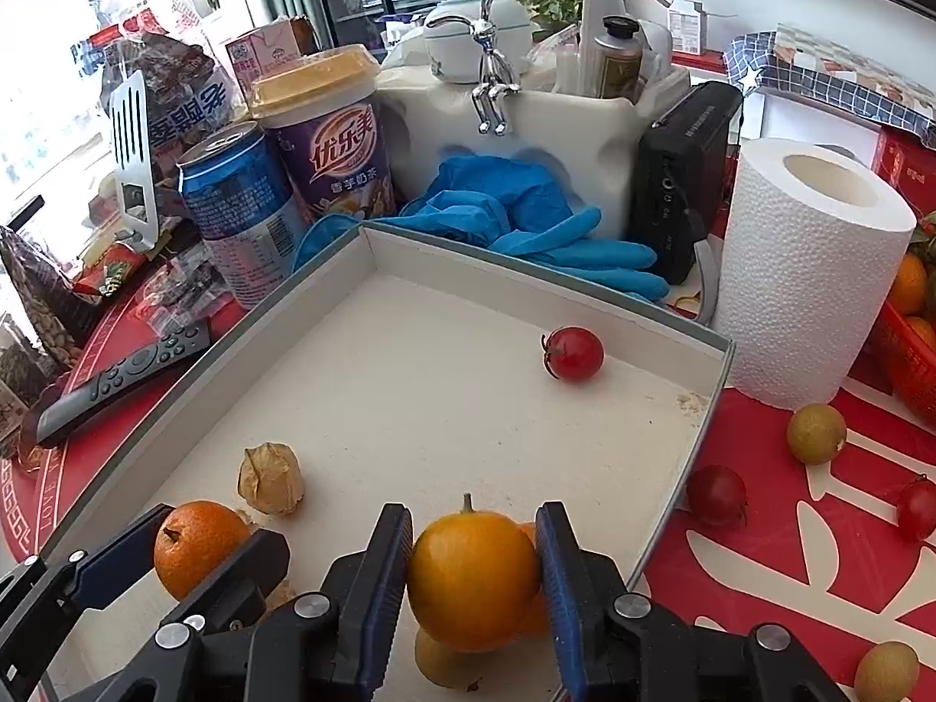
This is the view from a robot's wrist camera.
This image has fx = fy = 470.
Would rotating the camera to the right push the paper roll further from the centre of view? no
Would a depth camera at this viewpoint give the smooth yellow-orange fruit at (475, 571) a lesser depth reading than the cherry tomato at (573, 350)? yes
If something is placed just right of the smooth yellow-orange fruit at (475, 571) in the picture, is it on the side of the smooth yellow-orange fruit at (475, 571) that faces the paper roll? yes
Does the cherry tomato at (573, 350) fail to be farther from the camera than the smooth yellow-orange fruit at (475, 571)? no
